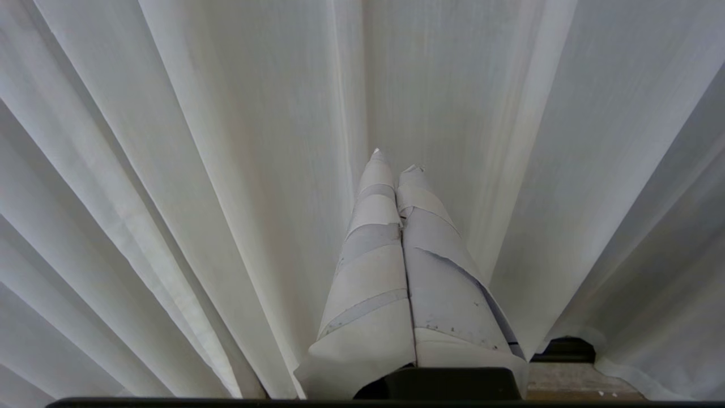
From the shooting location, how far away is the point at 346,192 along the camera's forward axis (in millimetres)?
514

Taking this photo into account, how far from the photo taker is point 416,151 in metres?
0.484
